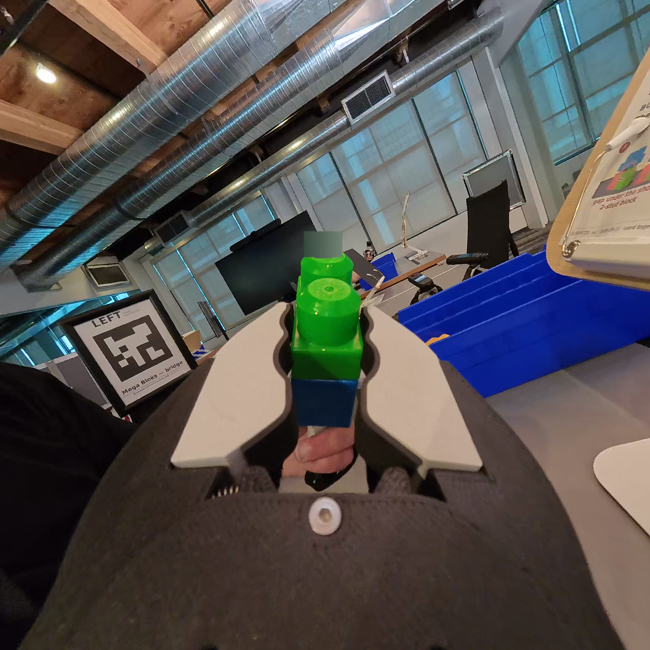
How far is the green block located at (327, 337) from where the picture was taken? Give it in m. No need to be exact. Roughly 0.1m from the viewpoint.
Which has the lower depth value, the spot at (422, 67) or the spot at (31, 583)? Going with the spot at (31, 583).
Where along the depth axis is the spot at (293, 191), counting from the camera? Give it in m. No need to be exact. Its depth is about 4.9m.
